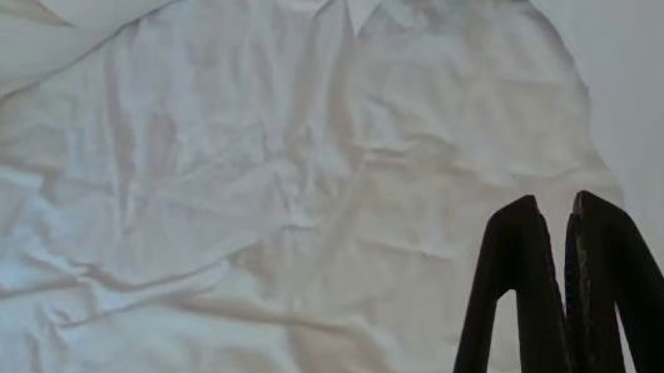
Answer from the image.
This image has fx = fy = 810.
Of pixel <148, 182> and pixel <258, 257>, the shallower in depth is pixel <258, 257>.
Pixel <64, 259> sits 105.0 centimetres from the camera.
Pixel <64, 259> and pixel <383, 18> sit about 48.0 centimetres from each other.
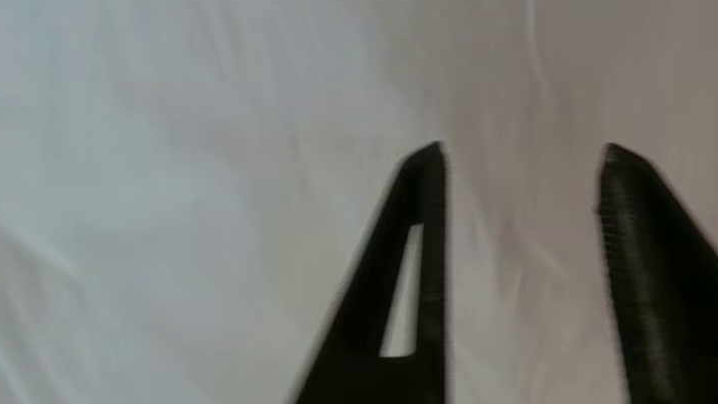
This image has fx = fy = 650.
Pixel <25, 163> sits 38.0 centimetres from the camera.
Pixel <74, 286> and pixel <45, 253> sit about 2.3 centimetres from each other.
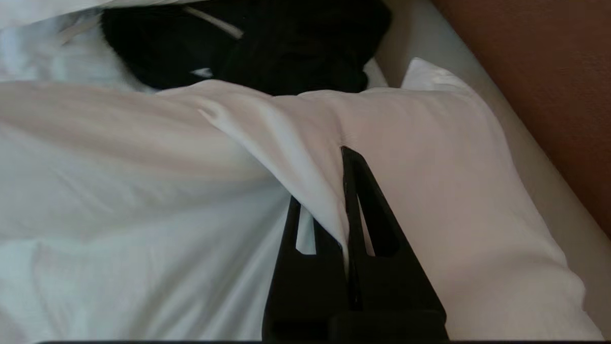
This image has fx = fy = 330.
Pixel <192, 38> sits 41.4 centimetres from the camera.
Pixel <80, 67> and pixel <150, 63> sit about 8.3 centimetres from each other.
